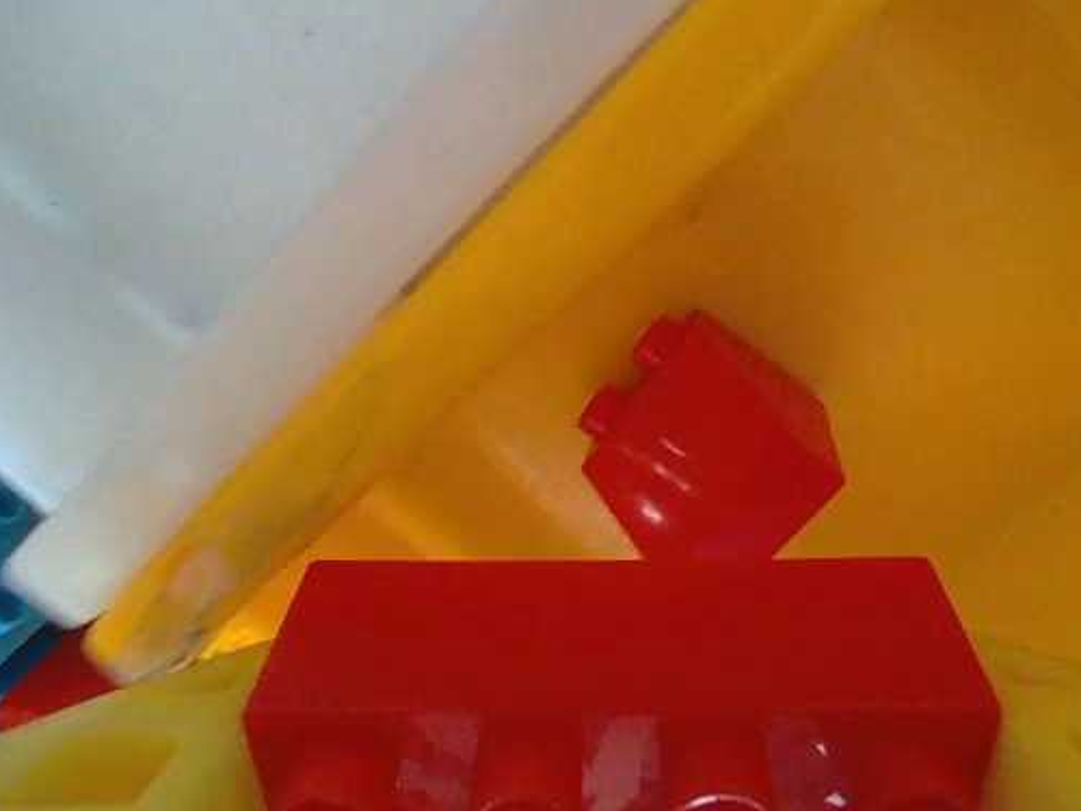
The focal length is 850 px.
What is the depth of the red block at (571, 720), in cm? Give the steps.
Actual size ≈ 6.1 cm
Opposite edges: (245, 720), (997, 720)
Size in the image = 997 - 245 = 752 px
Distance from the camera = focal length × actual size / size in the image = 850 × 6.1 / 752 = 6.9 cm
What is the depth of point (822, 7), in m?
0.061
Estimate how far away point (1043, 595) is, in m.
0.157
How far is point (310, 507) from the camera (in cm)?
7.9
